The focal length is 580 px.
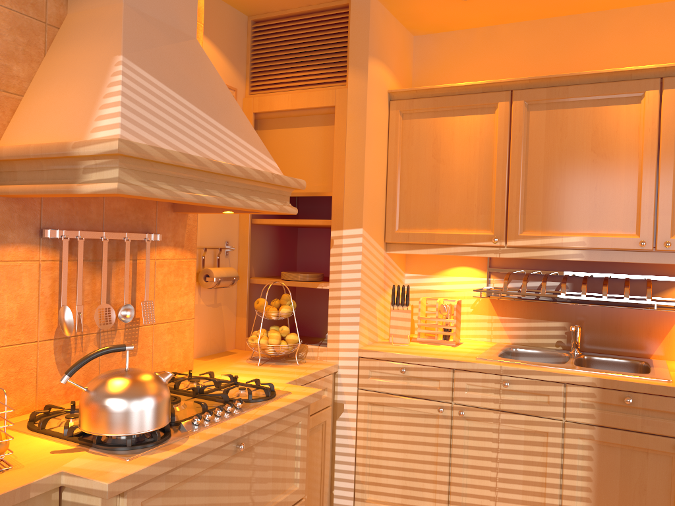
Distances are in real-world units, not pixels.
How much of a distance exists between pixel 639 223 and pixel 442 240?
0.84m

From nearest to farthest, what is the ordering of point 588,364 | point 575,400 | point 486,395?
point 575,400
point 486,395
point 588,364

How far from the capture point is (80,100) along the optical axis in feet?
5.36

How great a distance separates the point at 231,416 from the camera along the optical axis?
1846 mm

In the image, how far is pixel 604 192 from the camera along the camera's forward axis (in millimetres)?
2504

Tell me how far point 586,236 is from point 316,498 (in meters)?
1.66

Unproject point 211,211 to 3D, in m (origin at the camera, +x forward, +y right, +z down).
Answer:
(2.28, -0.49, -0.16)

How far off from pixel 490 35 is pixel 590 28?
481mm

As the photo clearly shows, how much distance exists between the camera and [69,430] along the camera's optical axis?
1.58 metres

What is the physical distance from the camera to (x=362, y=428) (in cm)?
270

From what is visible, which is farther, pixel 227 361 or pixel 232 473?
pixel 227 361

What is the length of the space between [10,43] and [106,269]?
0.76m

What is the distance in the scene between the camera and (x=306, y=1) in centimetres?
281

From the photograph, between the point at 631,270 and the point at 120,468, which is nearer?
the point at 120,468

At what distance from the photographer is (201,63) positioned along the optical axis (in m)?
2.03

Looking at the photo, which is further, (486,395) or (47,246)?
(486,395)

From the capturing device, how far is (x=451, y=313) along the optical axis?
2926 mm

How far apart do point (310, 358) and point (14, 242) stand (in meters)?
1.46

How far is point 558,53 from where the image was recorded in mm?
2890

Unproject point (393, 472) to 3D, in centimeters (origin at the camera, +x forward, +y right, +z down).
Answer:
(265, 26, 99)

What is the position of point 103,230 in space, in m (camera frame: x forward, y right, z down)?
(2.06, -0.82, -0.08)

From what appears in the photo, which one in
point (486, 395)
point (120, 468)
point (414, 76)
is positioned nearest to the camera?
point (120, 468)

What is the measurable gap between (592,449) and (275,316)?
143cm
